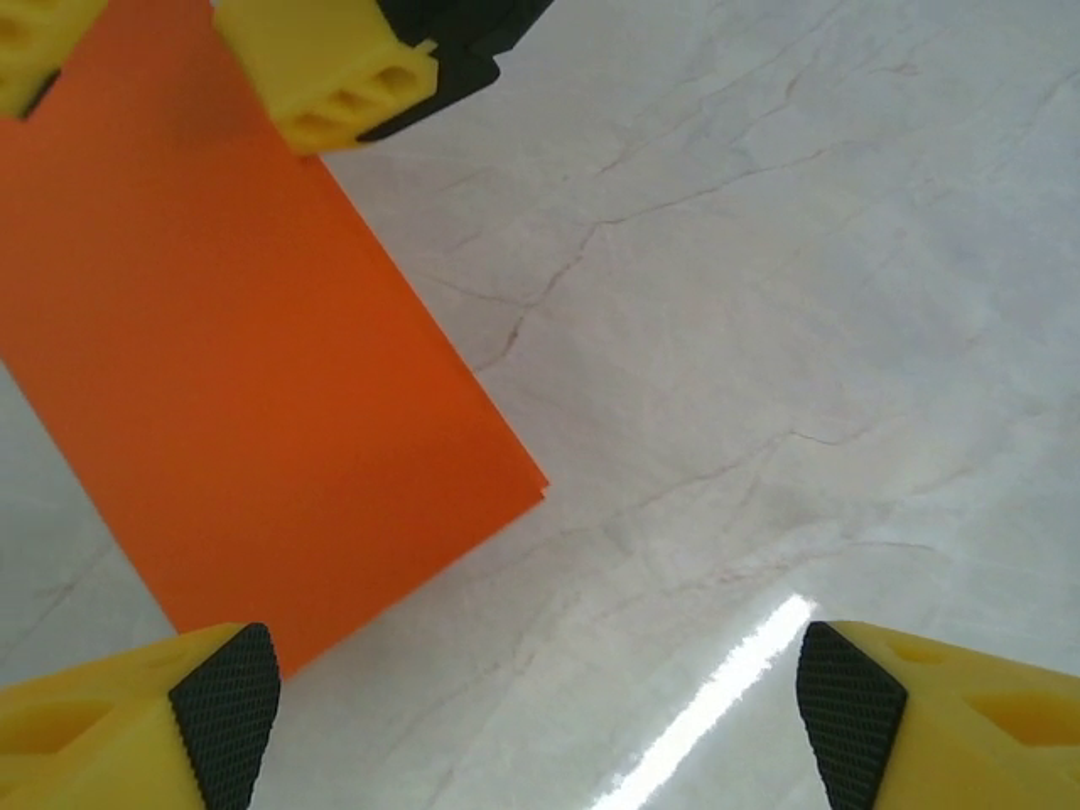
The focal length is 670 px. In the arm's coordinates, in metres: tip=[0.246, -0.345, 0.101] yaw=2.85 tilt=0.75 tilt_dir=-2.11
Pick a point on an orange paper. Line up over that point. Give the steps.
Orange paper: pixel (279, 434)
Where the gripper would land: (463, 628)
Error right in the picture: about -0.048 m
Error up in the picture: about 0.048 m
Picture right, in the arm's axes = (cos(yaw), sin(yaw)) = (cos(2.85), sin(2.85)) = (-0.958, 0.287)
Picture up, in the arm's axes = (-sin(yaw), cos(yaw)) = (-0.287, -0.958)
Move = error right * picture right + error up * picture up = -0.048 * (-0.958, 0.287) + 0.048 * (-0.287, -0.958) = (0.032, -0.060) m
Goal = tip + move = (0.246, -0.345) + (0.032, -0.060) = (0.278, -0.405) m
Distance to move = sqrt(0.032^2 + (-0.060)^2) = 0.068 m
Lined up before the move (within 0.02 m)? 0.068 >= 0.02, so no
